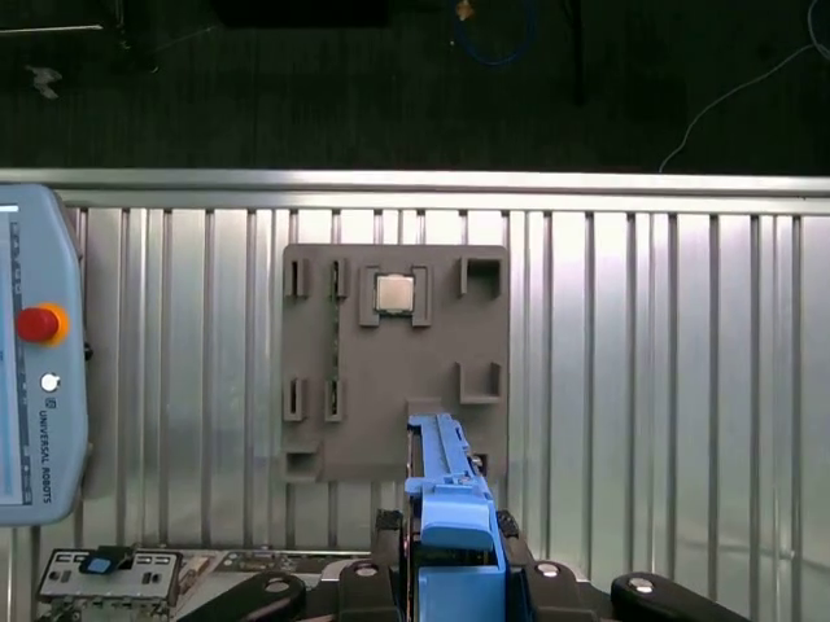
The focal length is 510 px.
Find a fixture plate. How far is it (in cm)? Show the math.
Pixel: (391, 376)
Opposite edges: (396, 245), (396, 478)
Size in the image = 478 - 245 = 233 px
Real size ≈ 21.4 cm
Distance = focal length * real size / size in the image = 510 * 21.4 / 233 = 46.8 cm
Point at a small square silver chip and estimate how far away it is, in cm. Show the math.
Pixel: (396, 293)
Opposite edges: (394, 274), (394, 314)
Size in the image = 314 - 274 = 40 px
Real size ≈ 3.6 cm
Distance = focal length * real size / size in the image = 510 * 3.6 / 40 = 45.9 cm
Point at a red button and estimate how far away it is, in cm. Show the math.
Pixel: (36, 324)
Opposite edges: (38, 307), (38, 342)
Size in the image = 342 - 307 = 35 px
Real size ≈ 2.9 cm
Distance = focal length * real size / size in the image = 510 * 2.9 / 35 = 42.3 cm
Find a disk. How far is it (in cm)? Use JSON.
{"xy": [448, 498], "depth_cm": 13.1}
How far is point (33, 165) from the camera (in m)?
1.287
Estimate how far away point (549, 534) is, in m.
0.478
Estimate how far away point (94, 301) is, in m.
0.475
